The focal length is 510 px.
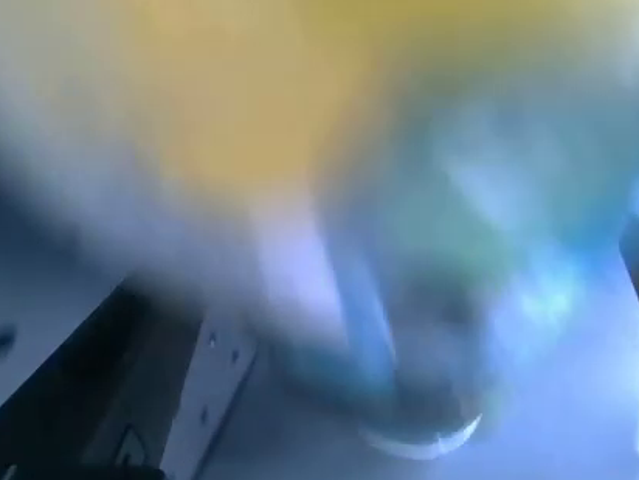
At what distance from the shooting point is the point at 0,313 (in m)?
0.100

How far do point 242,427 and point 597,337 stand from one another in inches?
5.73

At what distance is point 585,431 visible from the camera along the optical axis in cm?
18.0

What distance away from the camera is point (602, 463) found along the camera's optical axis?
0.568 ft

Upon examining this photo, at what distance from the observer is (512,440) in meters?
0.183

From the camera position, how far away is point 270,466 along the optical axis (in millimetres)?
193

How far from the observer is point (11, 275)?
0.101m

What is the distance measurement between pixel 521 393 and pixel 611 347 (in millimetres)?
41

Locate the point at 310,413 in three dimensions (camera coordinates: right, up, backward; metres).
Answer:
(-0.003, -0.068, -0.201)

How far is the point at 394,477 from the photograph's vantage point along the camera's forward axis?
18.4 centimetres

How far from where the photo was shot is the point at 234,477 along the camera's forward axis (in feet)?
0.631

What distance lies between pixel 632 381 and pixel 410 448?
90 mm

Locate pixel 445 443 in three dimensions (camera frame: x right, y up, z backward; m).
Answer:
(0.048, -0.077, -0.189)

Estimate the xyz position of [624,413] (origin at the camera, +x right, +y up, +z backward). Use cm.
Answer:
(11.5, -6.5, -18.0)

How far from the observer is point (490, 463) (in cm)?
18.1
